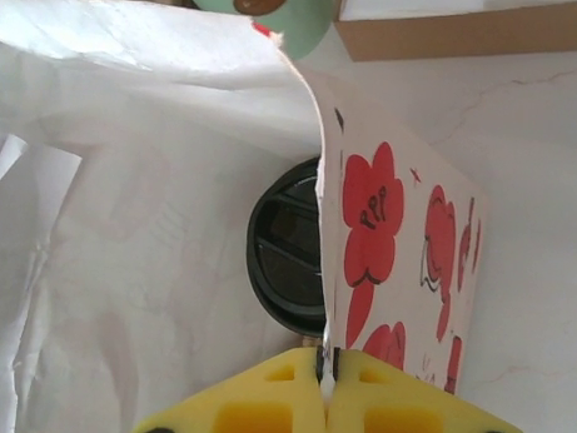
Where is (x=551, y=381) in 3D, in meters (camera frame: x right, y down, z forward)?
(0.166, 0.104, 0.302)

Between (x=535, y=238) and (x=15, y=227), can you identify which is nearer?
(x=15, y=227)

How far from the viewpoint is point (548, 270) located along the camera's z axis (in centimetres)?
32.0

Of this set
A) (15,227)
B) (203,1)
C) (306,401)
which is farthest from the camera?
(203,1)

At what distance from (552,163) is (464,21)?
12.1cm

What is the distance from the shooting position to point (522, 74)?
1.194 feet

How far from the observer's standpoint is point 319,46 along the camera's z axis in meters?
0.447

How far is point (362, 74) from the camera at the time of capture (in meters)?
0.421

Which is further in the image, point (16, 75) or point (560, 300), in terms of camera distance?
point (560, 300)

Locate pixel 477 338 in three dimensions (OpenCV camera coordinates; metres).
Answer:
(0.128, 0.082, 0.327)

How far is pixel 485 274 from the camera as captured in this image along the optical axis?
33.6cm

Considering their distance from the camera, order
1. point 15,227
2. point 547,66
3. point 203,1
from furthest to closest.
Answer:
1. point 203,1
2. point 547,66
3. point 15,227

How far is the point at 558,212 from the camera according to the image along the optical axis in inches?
12.87

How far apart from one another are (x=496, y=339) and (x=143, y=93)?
272 mm

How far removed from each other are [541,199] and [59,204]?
0.301m

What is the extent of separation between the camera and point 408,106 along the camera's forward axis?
39.5cm

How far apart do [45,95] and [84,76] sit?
0.044 feet

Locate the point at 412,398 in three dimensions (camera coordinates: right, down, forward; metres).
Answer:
(0.018, 0.027, 0.072)

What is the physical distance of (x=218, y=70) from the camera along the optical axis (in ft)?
0.379

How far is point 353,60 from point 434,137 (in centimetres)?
10.5

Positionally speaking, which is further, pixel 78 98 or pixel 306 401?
pixel 78 98

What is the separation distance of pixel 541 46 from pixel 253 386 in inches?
14.70

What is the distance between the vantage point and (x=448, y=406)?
6.9cm
